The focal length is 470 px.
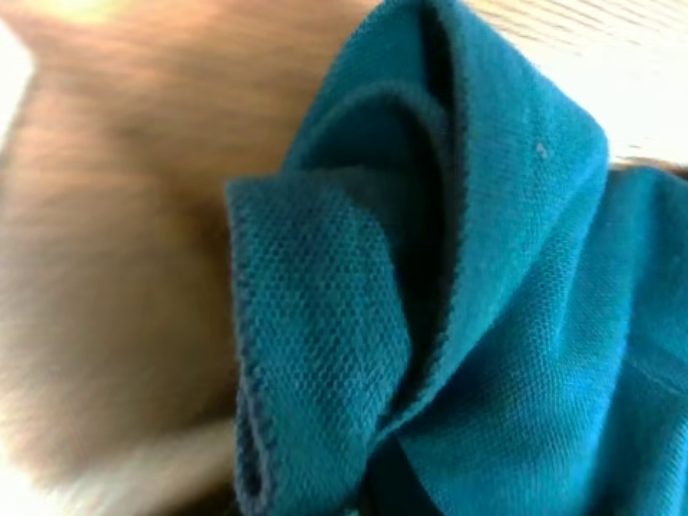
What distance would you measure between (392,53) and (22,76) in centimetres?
5.8

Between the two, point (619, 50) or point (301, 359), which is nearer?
point (301, 359)

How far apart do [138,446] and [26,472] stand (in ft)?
0.062

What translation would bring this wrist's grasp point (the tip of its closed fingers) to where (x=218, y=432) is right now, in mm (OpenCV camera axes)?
(-25, 3, 4)

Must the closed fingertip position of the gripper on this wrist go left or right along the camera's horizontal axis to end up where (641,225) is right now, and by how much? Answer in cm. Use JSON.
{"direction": "right", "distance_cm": 8.9}

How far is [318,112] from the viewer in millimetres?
84

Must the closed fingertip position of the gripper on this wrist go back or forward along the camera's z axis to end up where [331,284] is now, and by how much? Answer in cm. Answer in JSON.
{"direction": "back", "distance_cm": 3.1}

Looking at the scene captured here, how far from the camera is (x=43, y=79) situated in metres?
0.067

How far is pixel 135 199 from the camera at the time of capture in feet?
0.256

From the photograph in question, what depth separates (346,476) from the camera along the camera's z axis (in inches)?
2.58

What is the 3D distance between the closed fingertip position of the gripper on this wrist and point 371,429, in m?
0.030

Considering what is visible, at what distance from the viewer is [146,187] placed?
7.8 centimetres

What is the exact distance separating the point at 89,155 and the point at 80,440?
53 mm

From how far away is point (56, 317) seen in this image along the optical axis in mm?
78

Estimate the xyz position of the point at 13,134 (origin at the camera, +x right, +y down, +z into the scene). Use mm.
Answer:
(-49, -18, 67)

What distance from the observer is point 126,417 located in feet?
0.291

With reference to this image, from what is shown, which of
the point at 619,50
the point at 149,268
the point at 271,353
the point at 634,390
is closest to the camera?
the point at 271,353

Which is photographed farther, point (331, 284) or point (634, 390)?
point (634, 390)

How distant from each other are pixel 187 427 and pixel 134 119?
0.200 feet

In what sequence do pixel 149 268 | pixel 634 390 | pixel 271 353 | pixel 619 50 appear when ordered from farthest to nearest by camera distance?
pixel 634 390
pixel 619 50
pixel 149 268
pixel 271 353

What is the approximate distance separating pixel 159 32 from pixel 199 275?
42 mm

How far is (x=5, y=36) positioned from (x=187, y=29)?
0.025m

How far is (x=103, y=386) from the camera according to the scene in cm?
8.5

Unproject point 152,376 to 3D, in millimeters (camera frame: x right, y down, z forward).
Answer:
(-37, 23, 88)

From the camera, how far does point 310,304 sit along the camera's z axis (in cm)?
6.3

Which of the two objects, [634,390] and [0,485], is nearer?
[0,485]

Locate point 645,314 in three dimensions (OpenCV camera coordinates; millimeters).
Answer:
(92, 17, 142)
